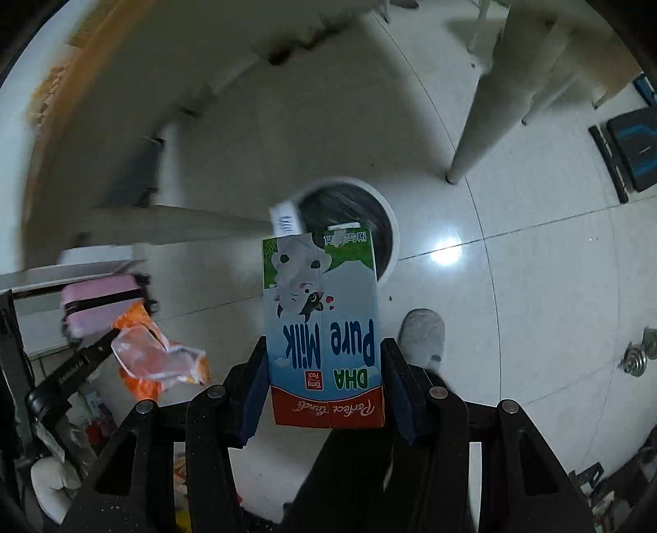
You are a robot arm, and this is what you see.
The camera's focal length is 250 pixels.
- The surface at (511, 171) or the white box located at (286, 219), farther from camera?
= surface at (511, 171)
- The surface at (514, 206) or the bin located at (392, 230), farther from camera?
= surface at (514, 206)
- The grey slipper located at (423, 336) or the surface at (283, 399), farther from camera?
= grey slipper located at (423, 336)
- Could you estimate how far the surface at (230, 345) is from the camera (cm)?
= 89.9
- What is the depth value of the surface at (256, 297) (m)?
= 0.836
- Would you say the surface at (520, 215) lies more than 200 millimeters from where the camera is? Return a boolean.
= True
